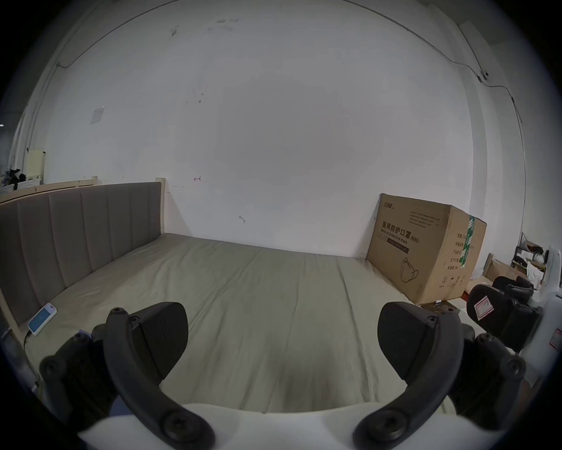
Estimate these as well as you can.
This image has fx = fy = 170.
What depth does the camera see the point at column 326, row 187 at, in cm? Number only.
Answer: 106.2
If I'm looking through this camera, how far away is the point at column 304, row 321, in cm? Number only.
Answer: 49.9
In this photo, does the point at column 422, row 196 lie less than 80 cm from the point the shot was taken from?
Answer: no
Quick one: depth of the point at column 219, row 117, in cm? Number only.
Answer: 92.4
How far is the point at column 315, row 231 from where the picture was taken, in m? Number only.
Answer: 1.124
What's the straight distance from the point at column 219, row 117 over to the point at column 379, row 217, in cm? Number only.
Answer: 128.6
